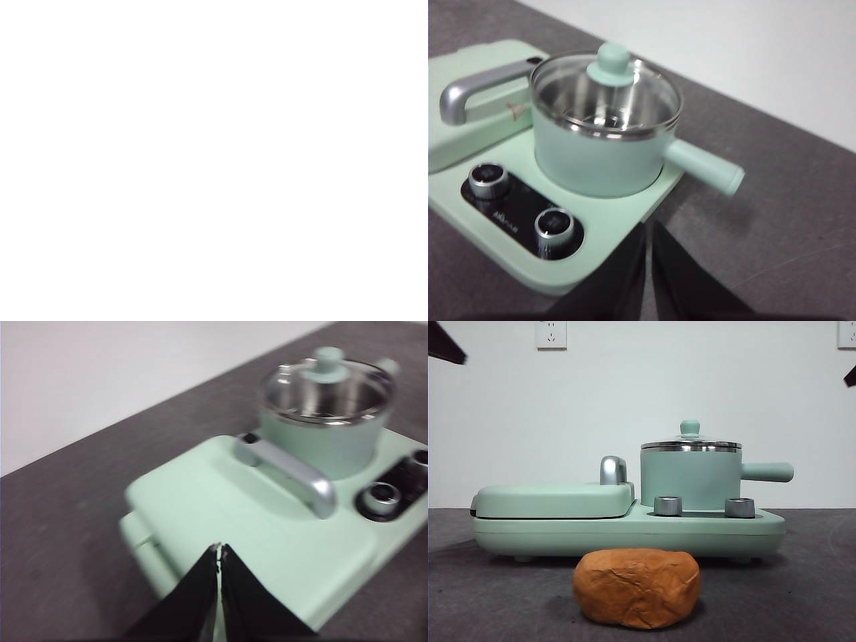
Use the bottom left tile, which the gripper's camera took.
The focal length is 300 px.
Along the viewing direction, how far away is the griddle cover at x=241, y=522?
311mm
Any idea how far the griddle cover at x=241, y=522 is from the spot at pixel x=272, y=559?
52mm
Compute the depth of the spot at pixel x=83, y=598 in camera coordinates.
375mm
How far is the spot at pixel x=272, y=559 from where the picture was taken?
275mm
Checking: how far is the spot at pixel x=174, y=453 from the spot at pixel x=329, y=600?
386mm
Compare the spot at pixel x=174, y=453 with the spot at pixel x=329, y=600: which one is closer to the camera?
the spot at pixel x=329, y=600
